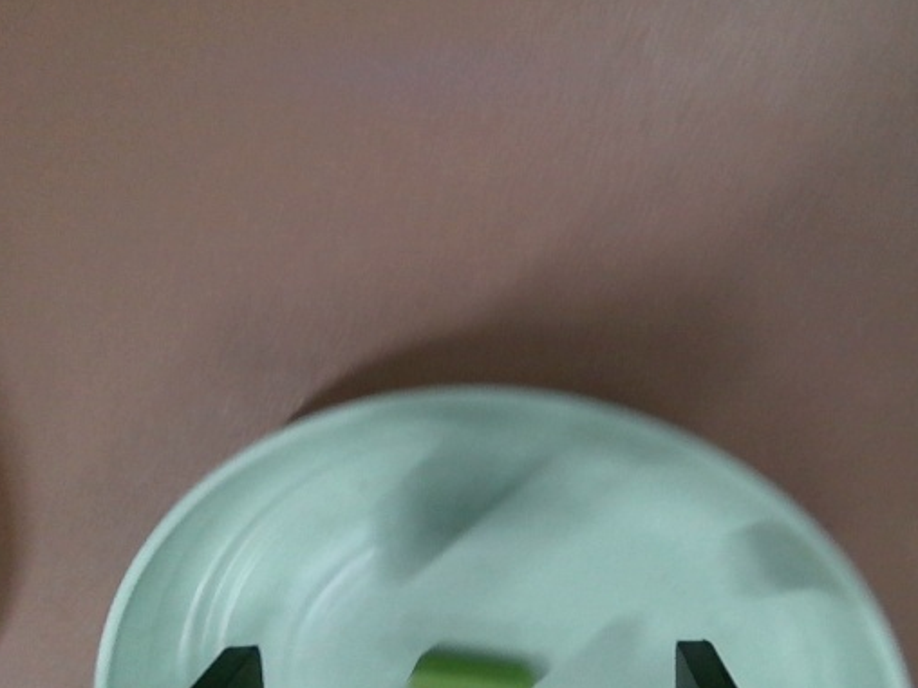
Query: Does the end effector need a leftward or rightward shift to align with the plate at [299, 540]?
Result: Left
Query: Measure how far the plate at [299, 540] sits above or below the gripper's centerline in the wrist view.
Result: Up: 0.2 in
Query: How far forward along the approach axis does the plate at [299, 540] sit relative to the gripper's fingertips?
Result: 2.6 in
